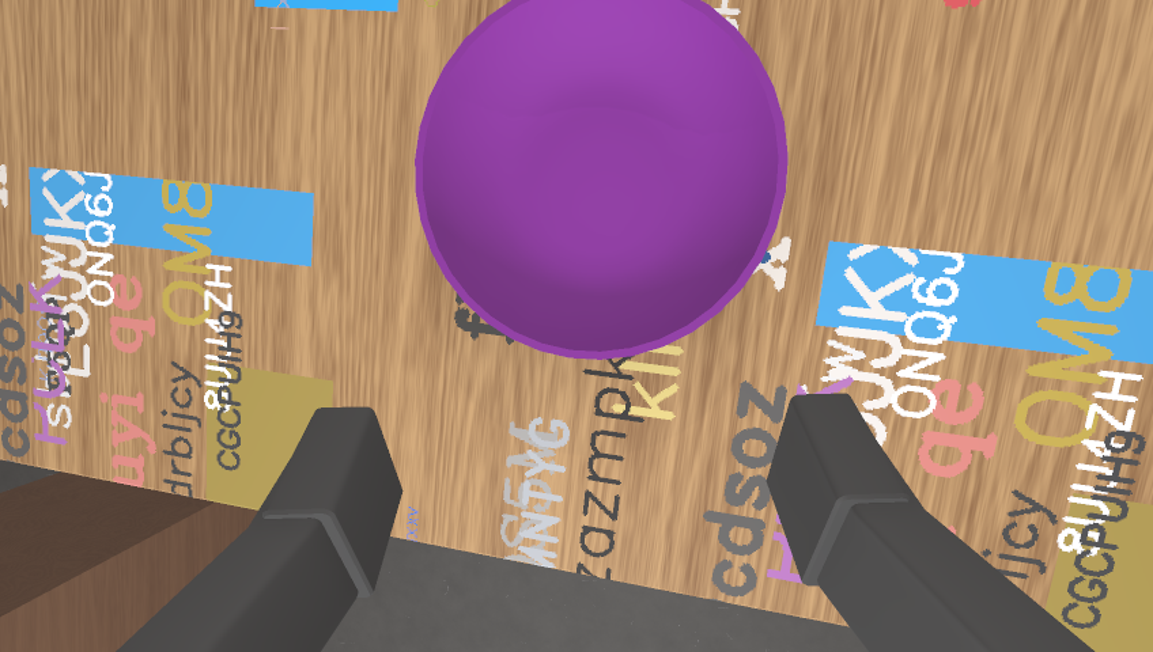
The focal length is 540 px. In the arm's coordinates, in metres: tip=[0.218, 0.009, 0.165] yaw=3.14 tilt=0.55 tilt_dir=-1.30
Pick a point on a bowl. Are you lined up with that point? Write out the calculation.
Bowl: at (601, 171)
Where the gripper would land: (627, 351)
Offset right in the picture ≈ -0.008 m
Offset up in the picture ≈ 0.071 m
Picture right, in the arm's axes = (cos(yaw), sin(yaw)) = (cos(3.14), sin(3.14)) = (-1.000, 0.002)
Picture up, in the arm's axes = (-sin(yaw), cos(yaw)) = (-0.002, -1.000)
Move = offset right × picture right + offset up × picture up = -0.008 × (-1.000, 0.002) + 0.071 × (-0.002, -1.000) = (0.008, -0.071) m
Goal = tip + move = (0.218, 0.009) + (0.008, -0.071) = (0.226, -0.062) m
Length of the move = √(0.008² + (-0.071)²) = 0.071 m
Lined up (within 0.02 m)? 0.071 ≥ 0.02, so no
